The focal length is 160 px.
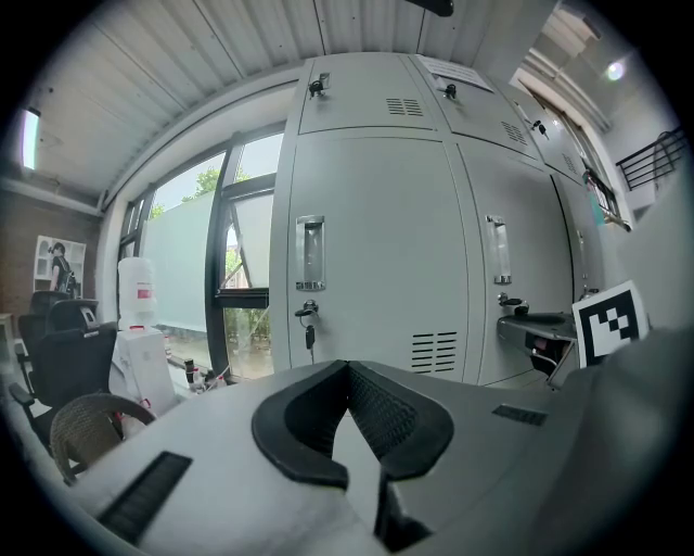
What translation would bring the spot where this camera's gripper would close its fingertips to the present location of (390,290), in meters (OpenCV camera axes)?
(0.052, -0.038, 0.106)

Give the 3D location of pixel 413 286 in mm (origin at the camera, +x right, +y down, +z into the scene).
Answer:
(92, 10, 213)

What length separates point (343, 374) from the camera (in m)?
0.10

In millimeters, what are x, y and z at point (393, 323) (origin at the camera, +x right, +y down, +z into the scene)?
(63, 60, 213)

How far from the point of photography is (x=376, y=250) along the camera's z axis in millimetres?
220

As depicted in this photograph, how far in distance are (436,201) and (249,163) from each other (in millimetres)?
1623

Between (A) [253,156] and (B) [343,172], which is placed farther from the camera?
(A) [253,156]

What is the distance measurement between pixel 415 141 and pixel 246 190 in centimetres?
130.7

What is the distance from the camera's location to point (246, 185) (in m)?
1.06

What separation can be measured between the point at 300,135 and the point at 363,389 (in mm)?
381

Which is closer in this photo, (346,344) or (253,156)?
(346,344)

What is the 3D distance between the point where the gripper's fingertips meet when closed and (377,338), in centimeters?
11.4

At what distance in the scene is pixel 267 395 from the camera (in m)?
0.06

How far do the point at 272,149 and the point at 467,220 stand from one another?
1.61 meters

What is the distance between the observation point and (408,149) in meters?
0.22

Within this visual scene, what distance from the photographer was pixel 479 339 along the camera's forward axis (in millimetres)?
199

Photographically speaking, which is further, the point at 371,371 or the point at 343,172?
the point at 343,172

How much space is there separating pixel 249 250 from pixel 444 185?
1258 mm

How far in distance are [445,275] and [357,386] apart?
0.19 metres

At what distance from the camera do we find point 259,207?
3.659ft

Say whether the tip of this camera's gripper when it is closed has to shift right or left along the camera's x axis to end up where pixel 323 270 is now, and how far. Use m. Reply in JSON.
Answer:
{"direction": "left", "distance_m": 0.039}

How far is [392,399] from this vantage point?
0.212 ft

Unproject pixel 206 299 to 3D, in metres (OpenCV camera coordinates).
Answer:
(-1.035, 0.151, 0.995)

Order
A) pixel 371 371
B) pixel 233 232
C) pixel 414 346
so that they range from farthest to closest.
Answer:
pixel 233 232, pixel 414 346, pixel 371 371

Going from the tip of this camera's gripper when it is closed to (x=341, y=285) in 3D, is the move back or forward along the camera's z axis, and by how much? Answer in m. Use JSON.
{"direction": "forward", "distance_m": 0.112}

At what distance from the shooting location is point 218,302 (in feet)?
3.38

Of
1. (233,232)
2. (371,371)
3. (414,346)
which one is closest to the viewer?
(371,371)
